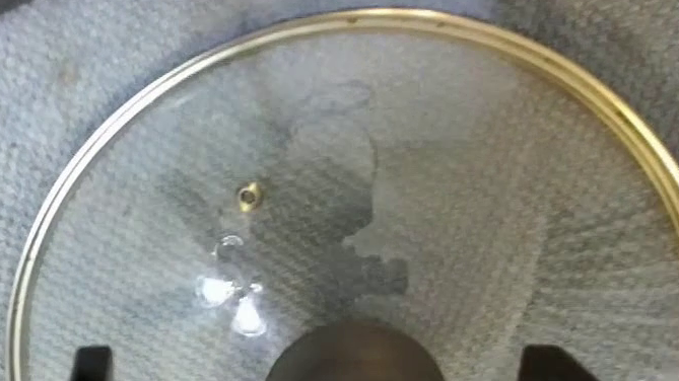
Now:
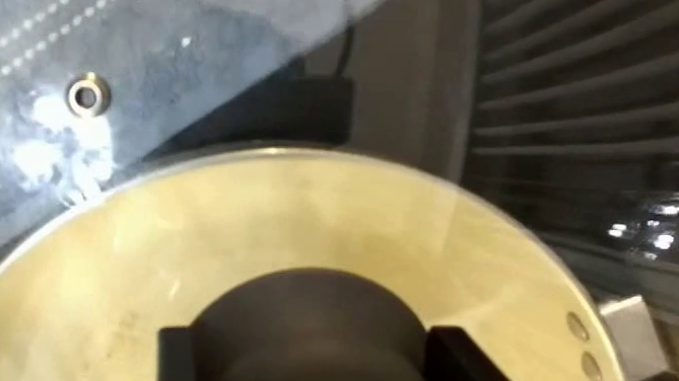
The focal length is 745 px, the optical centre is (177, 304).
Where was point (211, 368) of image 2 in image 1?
moved
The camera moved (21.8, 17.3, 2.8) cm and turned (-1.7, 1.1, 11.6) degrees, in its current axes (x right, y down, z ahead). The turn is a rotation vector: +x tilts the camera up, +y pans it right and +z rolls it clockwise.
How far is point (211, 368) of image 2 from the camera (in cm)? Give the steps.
Match in image 1: it moved, so can't triangulate
Estimated depth ≈ 15.5 cm
